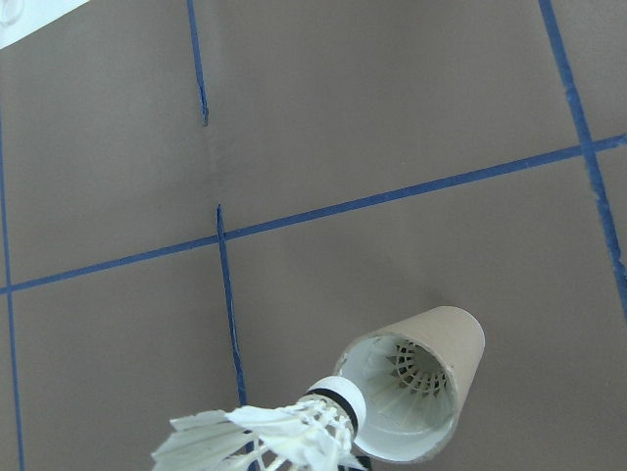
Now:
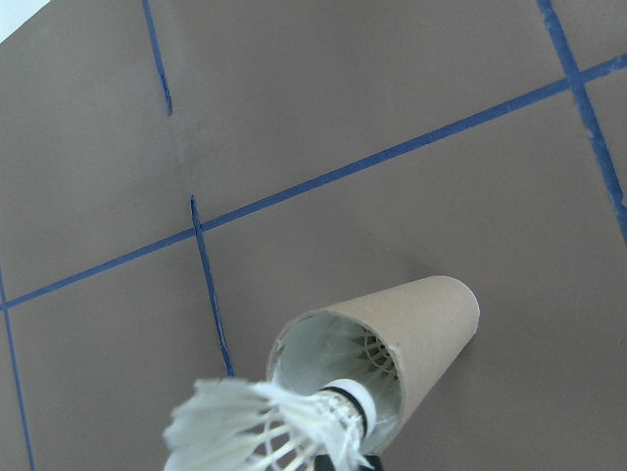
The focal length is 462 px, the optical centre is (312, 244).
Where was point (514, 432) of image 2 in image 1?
[505, 453]
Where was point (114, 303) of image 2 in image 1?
[126, 298]
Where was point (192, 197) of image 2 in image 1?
[219, 206]
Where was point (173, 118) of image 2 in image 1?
[209, 129]
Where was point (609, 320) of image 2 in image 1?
[599, 361]
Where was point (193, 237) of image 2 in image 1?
[215, 244]
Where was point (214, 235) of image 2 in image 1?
[237, 244]
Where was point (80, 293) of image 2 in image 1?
[92, 285]
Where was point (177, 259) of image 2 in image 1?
[197, 263]
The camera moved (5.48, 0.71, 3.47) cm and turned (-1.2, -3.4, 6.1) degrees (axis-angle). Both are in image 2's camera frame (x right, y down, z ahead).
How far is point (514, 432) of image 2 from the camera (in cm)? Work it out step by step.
Match in image 1: (505, 453)
Lens distortion: small
Without the rotation = (505, 453) rotated by (1.2, 3.4, -6.1) degrees = (557, 424)
Parallax in x = 557 - 514 = 43 px
Pixels from centre = 557 - 312 = 245 px
Depth = (focal length × move right - pixels from centre × move ahead) / parallax = (462 × 5.48 - 245 × 3.47) / 43 = (2531.76 - 850.15) / 43 = 1681.61 / 43 = 39.1 cm
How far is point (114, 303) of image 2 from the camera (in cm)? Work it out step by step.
Match in image 1: (126, 298)
Lens distortion: small
Without the rotation = (126, 298) rotated by (1.2, 3.4, -6.1) degrees = (164, 305)
Parallax in x = 164 - 114 = 50 px
Pixels from centre = 164 - 312 = -148 px
Depth = (focal length × move right - pixels from centre × move ahead) / parallax = (462 × 5.48 - (-148) × 3.47) / 50 = (2531.76 - (-513.56)) / 50 = 3045.32 / 50 = 60.9 cm
